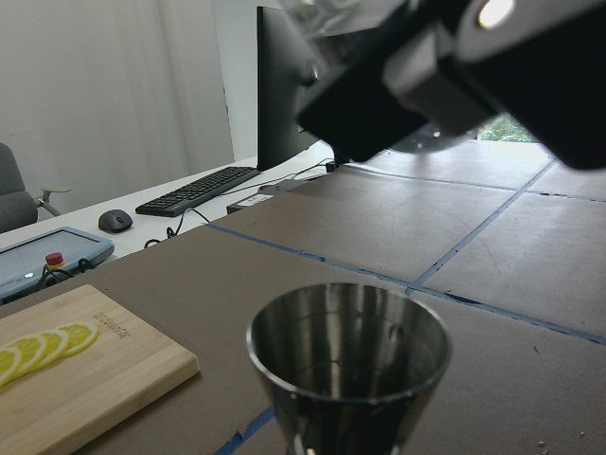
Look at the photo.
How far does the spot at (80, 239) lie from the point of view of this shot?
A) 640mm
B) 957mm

B)

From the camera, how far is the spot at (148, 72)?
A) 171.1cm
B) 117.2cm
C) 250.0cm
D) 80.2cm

C)

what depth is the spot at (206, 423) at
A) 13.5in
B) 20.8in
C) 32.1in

A)

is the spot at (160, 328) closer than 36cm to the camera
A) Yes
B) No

B)

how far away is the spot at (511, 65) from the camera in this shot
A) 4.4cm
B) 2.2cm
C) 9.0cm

C)

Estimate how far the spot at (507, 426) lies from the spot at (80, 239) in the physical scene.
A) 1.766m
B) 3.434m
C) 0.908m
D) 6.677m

C)

